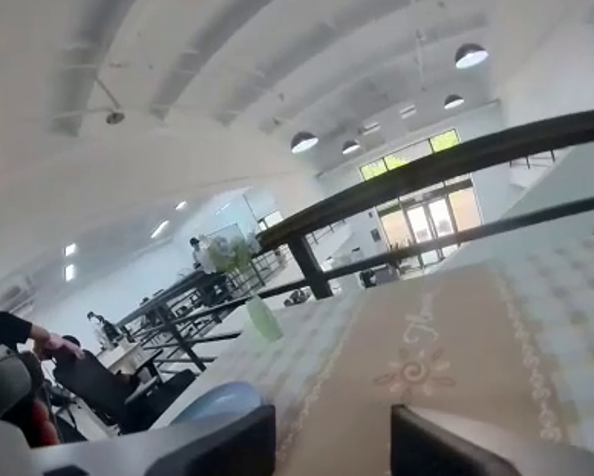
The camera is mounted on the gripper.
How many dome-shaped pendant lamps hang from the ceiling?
Four

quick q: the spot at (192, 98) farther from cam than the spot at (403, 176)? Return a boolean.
true

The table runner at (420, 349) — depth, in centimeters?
29.5

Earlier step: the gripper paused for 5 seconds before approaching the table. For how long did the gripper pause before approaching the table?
The gripper paused for 5 seconds before approaching the table.

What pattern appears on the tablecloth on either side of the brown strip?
A checked pattern

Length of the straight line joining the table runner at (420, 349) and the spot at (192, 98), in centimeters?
470.3

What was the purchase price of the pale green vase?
The price of the vase cannot be determined from the photo.

